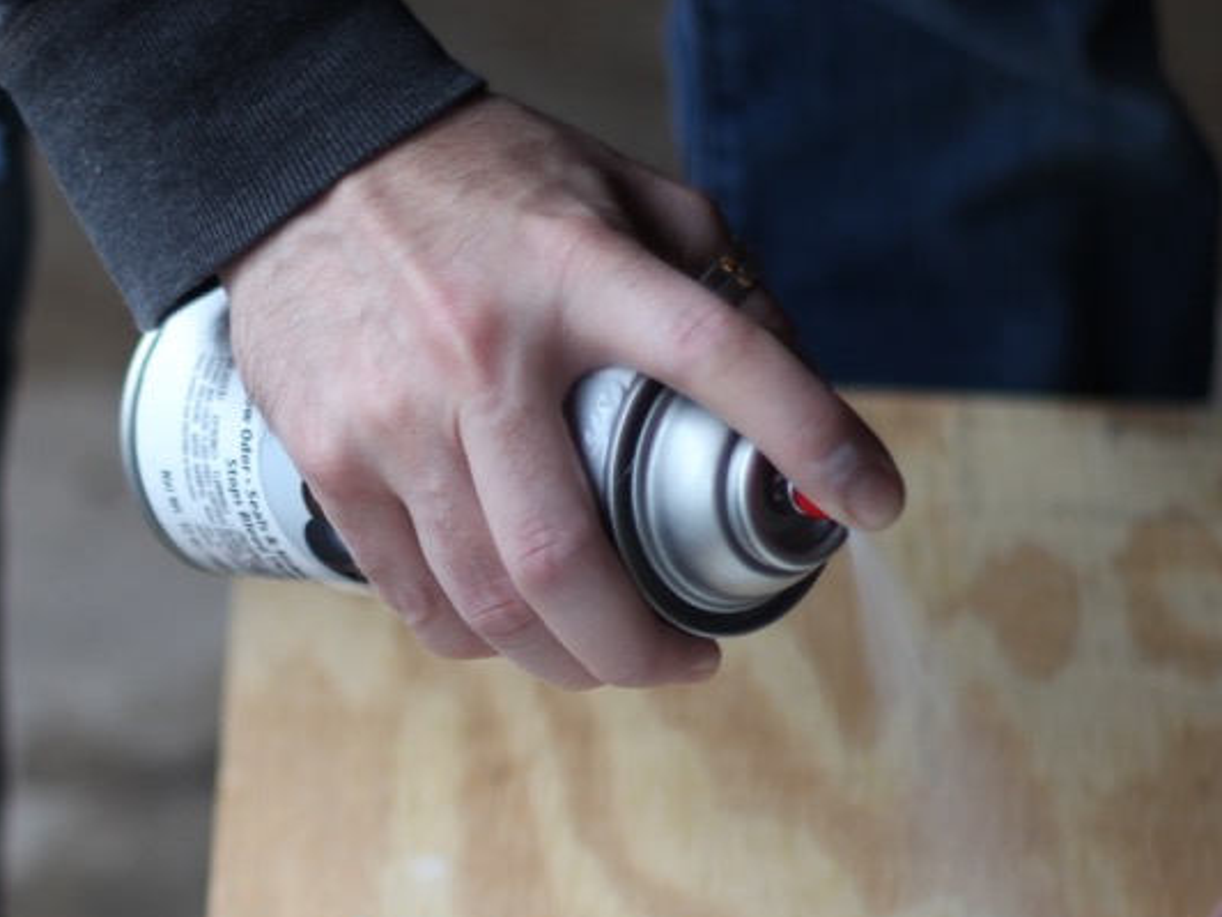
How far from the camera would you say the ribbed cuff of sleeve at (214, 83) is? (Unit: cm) about 97.4 cm
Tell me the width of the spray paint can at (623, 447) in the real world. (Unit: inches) about 2.8 in
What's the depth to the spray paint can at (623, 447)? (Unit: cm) about 91.7 cm
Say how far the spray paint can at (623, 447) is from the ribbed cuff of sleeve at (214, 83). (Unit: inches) about 5.5 in
